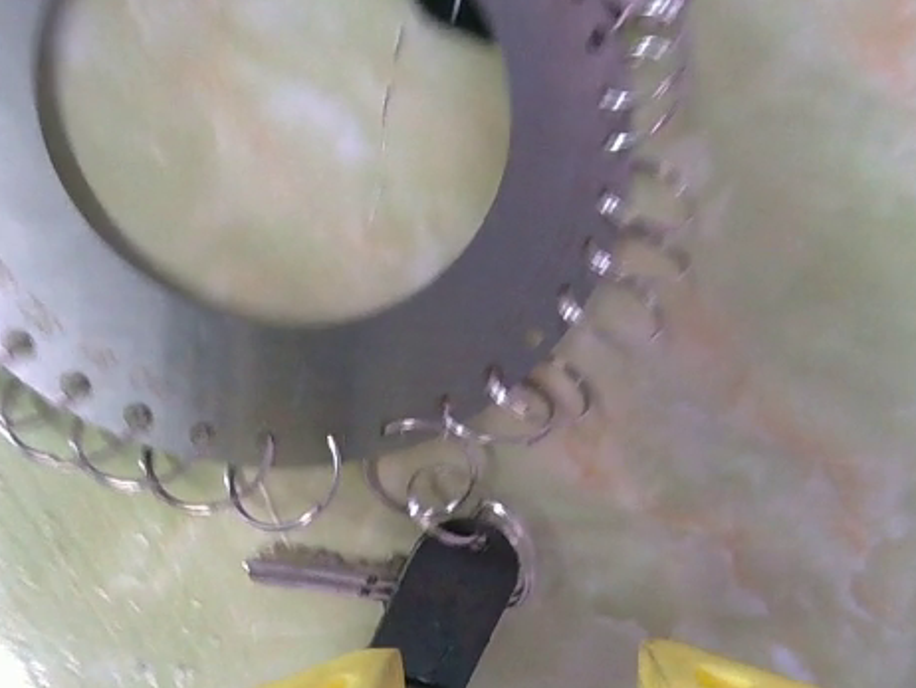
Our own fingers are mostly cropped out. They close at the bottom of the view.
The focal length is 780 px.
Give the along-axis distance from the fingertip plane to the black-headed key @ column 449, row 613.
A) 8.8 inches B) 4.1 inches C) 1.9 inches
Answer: C
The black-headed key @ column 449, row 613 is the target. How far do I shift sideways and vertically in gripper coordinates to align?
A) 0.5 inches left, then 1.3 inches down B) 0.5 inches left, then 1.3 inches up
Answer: A
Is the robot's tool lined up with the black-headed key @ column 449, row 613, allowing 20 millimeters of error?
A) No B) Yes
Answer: A
